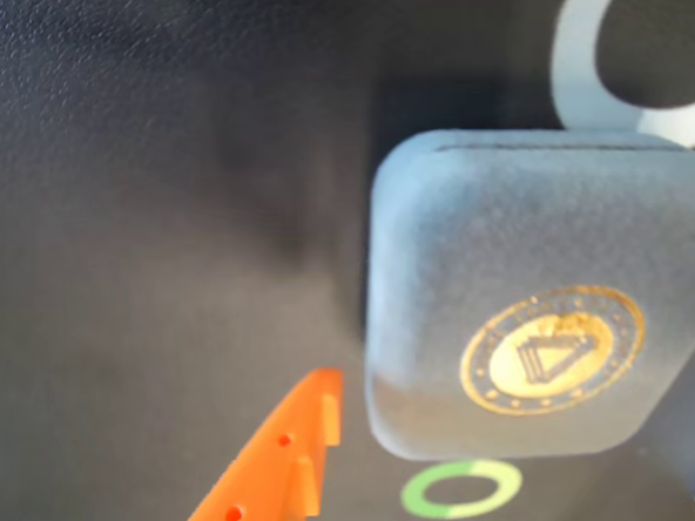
the surface at (665, 113) range from camera (cm) = 10
point-to-point distance the surface at (308, 66)–the surface at (292, 143) (cm) = 2
camera-to-surface at (292, 143) distance (cm) = 9
d(the surface at (284, 108), the surface at (501, 2)) (cm) = 7
the surface at (208, 61) distance to camera (cm) = 8
